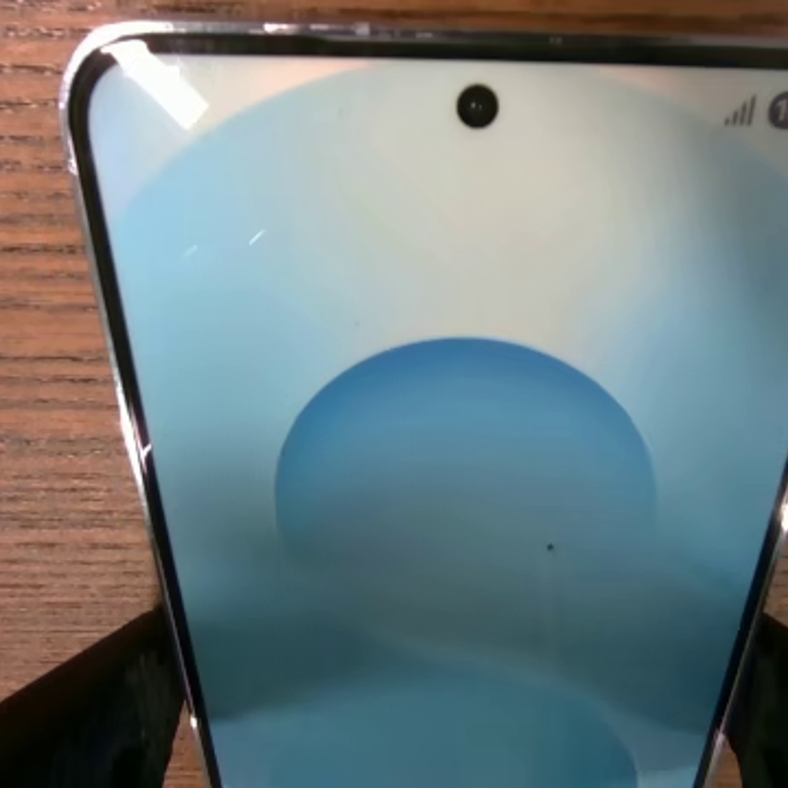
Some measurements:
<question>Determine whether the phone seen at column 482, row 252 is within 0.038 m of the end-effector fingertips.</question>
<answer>nope</answer>
